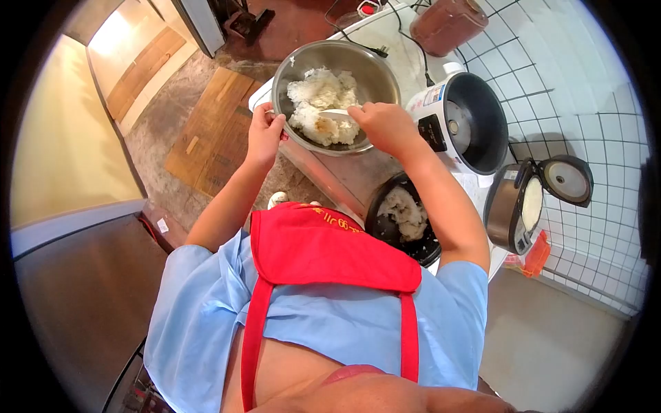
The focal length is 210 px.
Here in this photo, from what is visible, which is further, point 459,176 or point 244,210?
point 459,176

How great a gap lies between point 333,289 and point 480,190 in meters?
0.638

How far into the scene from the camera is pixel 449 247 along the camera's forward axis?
0.291 meters

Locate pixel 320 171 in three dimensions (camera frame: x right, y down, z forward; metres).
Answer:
(-0.030, -0.095, 0.511)

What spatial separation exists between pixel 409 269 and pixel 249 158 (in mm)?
305

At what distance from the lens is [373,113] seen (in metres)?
0.307

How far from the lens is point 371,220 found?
0.419 m

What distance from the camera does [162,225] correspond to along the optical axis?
1.073 meters

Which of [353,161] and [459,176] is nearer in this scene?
[353,161]

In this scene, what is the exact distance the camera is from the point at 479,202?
591 millimetres

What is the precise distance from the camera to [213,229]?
310mm

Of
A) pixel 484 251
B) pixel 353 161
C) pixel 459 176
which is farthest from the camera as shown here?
pixel 459 176

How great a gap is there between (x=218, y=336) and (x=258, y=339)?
0.039 metres

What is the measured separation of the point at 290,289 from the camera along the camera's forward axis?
207mm

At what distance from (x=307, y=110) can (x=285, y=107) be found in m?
0.083

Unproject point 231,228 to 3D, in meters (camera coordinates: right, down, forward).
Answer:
(-0.168, 0.029, 0.322)

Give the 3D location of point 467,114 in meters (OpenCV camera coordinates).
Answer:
(0.356, -0.254, 0.431)

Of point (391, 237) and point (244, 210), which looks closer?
point (244, 210)

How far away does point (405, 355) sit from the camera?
0.162 metres

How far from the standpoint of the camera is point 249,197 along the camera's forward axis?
340 millimetres

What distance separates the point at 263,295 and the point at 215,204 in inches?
7.93

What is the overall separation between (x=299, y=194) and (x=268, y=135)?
38.30 inches

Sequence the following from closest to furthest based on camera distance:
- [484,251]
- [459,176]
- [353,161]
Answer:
[484,251] → [353,161] → [459,176]
